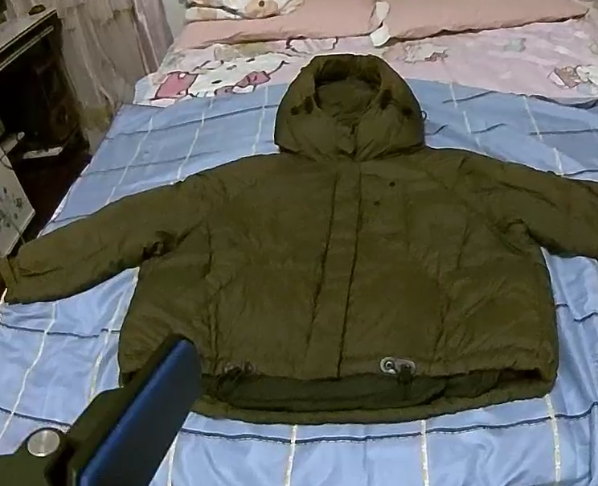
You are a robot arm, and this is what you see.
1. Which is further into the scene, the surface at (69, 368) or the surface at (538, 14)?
surface at (538, 14)
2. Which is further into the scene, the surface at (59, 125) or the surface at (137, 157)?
surface at (59, 125)
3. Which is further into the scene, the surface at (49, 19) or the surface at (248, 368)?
surface at (49, 19)
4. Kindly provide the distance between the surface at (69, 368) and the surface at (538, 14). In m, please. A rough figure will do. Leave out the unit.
1.59
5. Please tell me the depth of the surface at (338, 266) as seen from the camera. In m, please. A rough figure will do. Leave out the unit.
0.73
